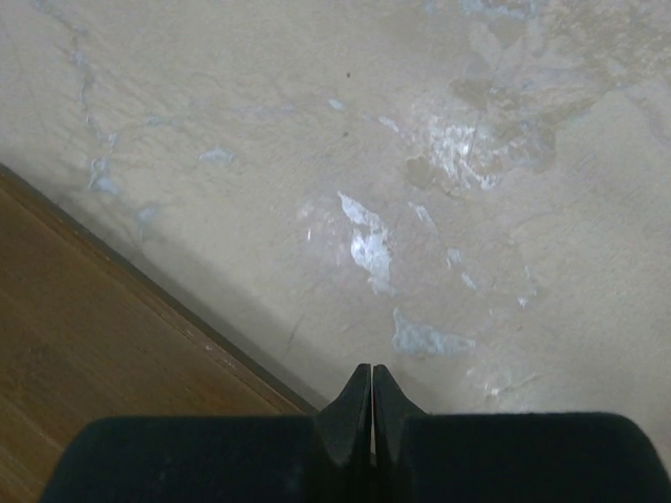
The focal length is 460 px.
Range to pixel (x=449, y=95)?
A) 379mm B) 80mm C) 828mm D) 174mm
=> D)
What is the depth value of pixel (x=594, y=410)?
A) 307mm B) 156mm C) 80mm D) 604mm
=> B)
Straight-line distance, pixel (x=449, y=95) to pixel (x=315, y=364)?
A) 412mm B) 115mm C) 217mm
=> B)
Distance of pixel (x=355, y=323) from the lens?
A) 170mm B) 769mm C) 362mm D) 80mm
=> A)
